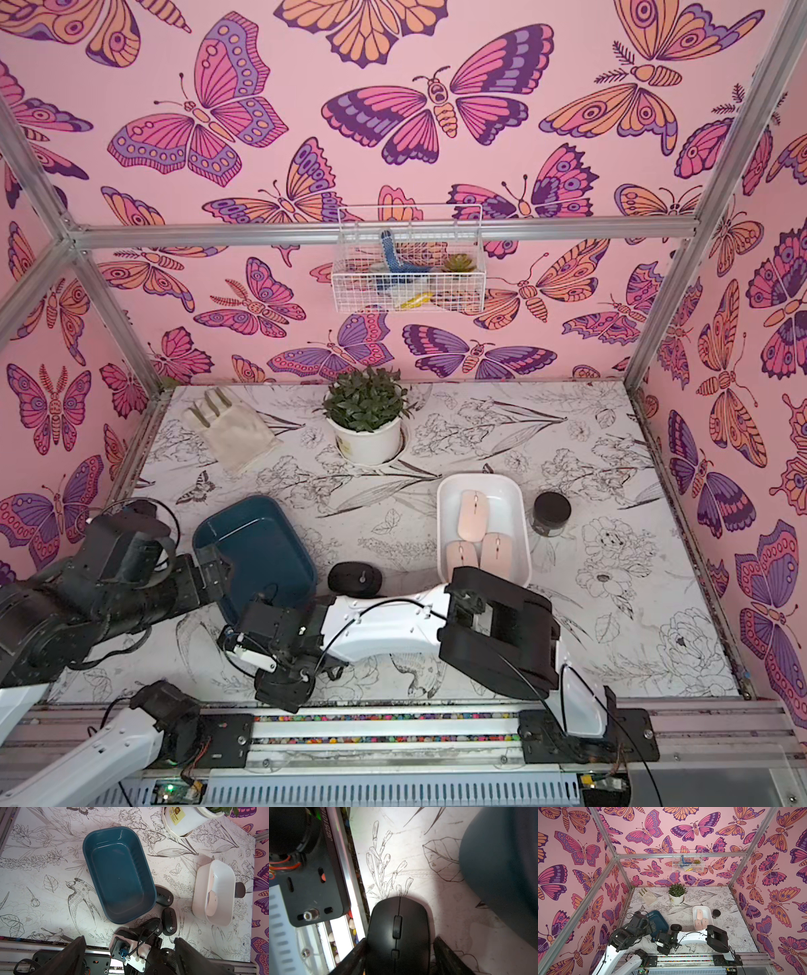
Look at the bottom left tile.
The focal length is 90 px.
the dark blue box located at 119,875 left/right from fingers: left 37 millimeters
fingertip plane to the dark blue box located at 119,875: 245 millimeters
